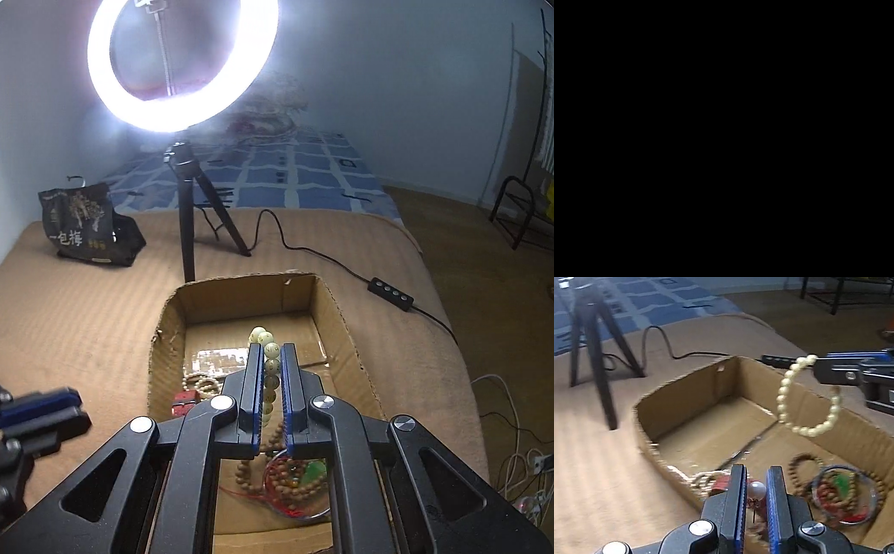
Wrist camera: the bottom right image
When you look at this photo, can you tell me which of the two, the open cardboard box @ 663,412 or the point at 794,325, is positioned farther away from the camera that took it?
=> point at 794,325
What margin of depth does the point at 646,379 have over the point at 809,425? Give it in m. Leave out the unit.
=> 0.098
What's the z-distance of the point at 885,303 from the camera? Give it in m. Leave out the unit.
=> 2.097
camera to the point at 566,353 longer than camera to the point at 740,396? Reply YES or NO.
=> YES
I want to know how far the point at 846,369 is from the camera. Give it in m. Leave out the unit.
=> 0.150
